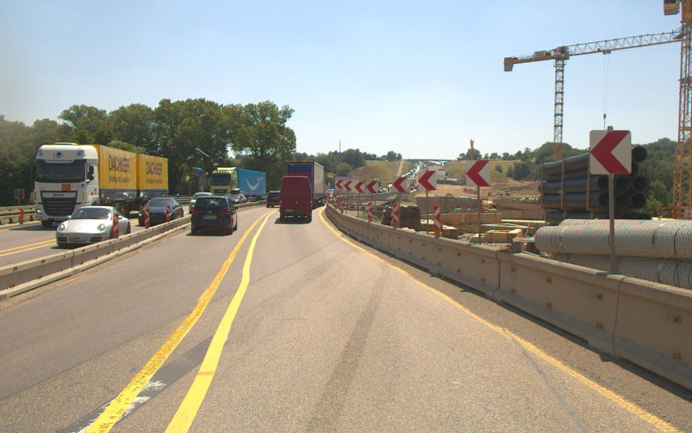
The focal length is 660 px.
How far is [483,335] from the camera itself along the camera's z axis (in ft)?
26.2

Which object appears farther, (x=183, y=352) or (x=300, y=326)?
(x=300, y=326)

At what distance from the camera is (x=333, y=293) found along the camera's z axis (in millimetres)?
11500

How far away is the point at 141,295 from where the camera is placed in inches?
441

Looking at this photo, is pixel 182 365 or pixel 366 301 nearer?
pixel 182 365

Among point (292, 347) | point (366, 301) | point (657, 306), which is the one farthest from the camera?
point (366, 301)

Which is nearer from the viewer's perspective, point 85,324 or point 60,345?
point 60,345

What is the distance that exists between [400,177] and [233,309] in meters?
13.5

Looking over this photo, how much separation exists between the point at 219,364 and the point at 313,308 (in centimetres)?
338

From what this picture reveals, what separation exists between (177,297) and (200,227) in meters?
16.9

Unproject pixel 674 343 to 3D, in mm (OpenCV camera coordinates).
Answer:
(2927, 1077, 5929)

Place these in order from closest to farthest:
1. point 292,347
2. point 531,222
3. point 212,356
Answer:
point 212,356 < point 292,347 < point 531,222

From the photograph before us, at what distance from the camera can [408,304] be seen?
10.2 meters

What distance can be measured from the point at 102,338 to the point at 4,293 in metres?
3.87

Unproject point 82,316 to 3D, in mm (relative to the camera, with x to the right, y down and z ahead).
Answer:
(-3570, 1295, 8978)

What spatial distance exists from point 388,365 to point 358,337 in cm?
130

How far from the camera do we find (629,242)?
9.32 metres

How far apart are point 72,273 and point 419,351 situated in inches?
378

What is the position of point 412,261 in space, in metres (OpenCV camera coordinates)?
(1.76, 1.13, 17.56)

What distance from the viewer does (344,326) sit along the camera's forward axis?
843 cm

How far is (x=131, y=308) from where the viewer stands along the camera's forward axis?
32.4 ft

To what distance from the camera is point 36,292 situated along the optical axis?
1149 cm

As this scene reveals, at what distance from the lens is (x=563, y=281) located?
8.44 metres
